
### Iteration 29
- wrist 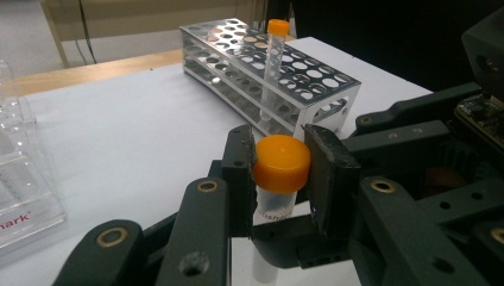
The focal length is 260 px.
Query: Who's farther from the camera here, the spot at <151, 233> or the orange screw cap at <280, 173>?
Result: the orange screw cap at <280, 173>
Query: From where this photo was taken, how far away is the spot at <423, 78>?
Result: about 97.4 cm
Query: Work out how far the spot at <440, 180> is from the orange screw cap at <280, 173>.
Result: about 8.7 cm
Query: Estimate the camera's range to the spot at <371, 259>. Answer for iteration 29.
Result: about 6.9 cm
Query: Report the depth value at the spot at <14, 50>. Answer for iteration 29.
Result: about 184.8 cm

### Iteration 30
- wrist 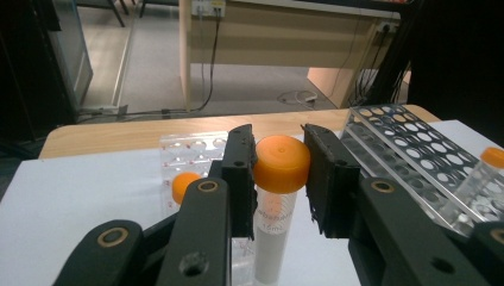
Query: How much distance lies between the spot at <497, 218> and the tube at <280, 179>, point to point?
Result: about 28.6 cm
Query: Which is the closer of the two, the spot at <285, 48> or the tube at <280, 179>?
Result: the tube at <280, 179>

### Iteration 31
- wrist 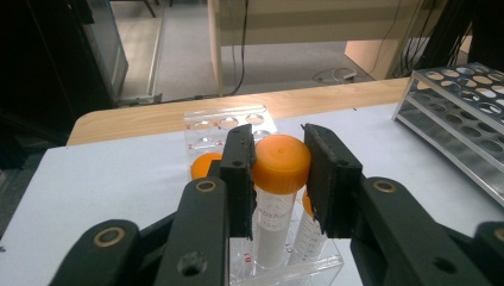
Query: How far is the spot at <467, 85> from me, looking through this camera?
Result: about 28.9 cm
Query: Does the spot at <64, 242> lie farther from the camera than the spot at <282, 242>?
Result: yes
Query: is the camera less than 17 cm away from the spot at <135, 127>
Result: no
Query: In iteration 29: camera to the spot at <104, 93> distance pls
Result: about 35.3 cm
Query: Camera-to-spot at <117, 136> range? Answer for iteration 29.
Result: about 29.2 cm
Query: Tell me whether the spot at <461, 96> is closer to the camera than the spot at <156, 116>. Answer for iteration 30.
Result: yes
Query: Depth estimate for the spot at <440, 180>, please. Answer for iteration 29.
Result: about 12.4 cm
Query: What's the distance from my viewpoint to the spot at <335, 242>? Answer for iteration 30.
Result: about 29.0 cm
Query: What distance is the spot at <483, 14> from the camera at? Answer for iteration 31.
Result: about 112.0 cm
